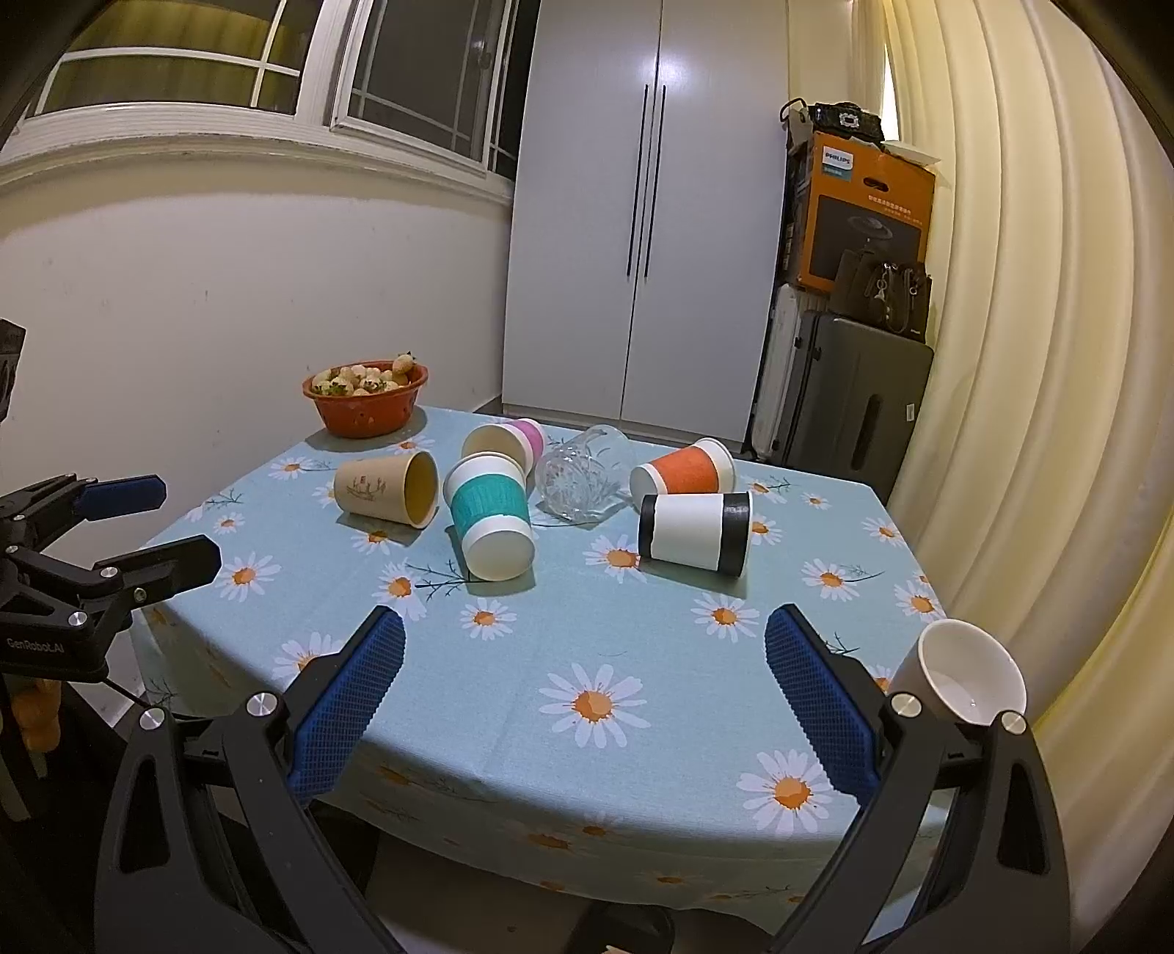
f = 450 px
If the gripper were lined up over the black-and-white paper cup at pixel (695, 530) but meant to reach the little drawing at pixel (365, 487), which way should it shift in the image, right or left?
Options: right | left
left
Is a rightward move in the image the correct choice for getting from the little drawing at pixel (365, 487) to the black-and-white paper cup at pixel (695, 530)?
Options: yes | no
yes
